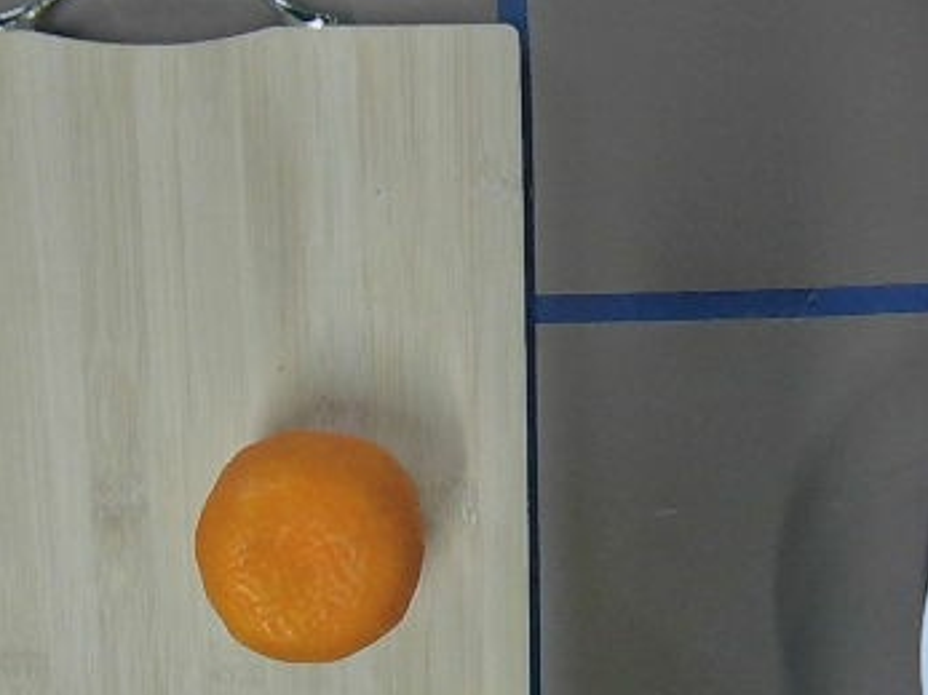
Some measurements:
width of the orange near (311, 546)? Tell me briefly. 0.060 m, roughly.
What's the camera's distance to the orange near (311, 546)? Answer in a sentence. I'd estimate 0.322 m.
